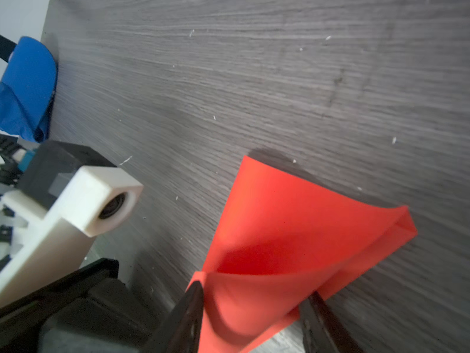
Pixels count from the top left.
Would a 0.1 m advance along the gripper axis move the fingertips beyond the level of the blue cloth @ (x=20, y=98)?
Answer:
No
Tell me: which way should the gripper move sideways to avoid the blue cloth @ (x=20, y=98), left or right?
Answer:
Right
